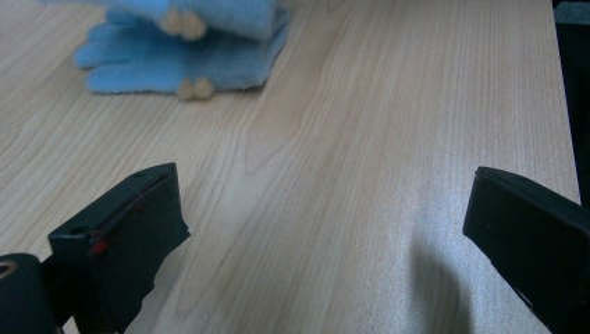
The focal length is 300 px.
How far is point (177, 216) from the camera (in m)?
0.08
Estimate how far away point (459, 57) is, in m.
0.16
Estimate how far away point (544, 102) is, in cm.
14.2
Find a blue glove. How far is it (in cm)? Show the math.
Position in the image: (139, 60)
Endpoints: (75, 54), (277, 53)
Apparent span = sqrt((277 - 75)^2 + (54 - 53)^2) = 202 px
True span: about 12.4 cm
Depth = focal length * true span / apparent span = 300 * 12.4 / 202 = 18.4 cm
